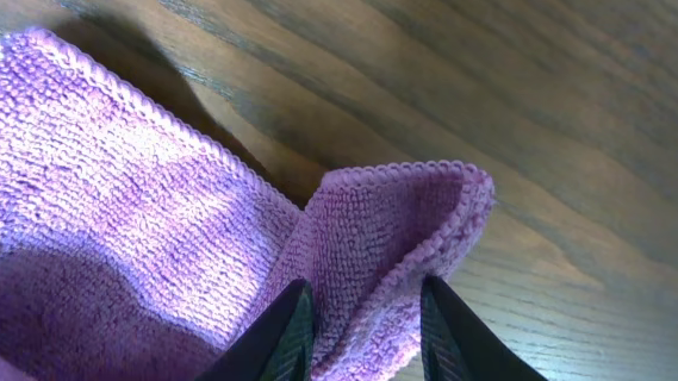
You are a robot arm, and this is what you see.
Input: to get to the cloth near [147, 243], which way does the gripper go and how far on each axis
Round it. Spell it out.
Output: Six centimetres left, one centimetre up, one centimetre forward
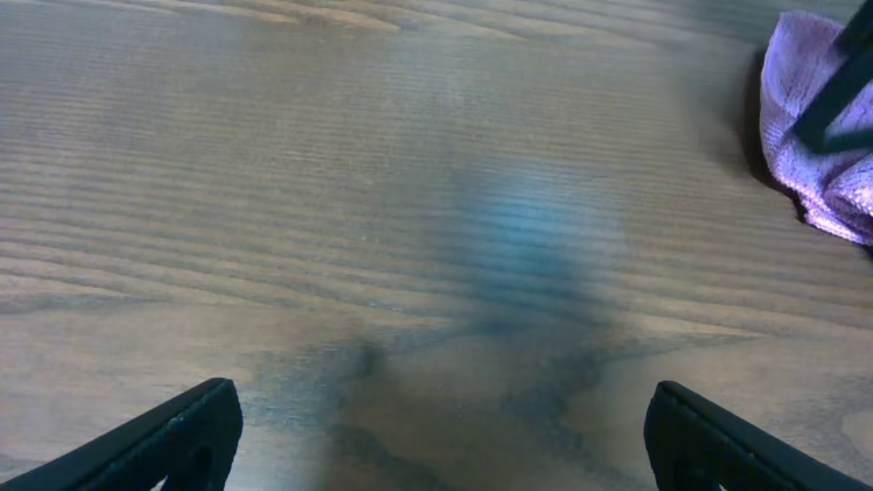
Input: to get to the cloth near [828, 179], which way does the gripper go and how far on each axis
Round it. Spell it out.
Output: Nineteen centimetres right, one centimetre up, fourteen centimetres forward
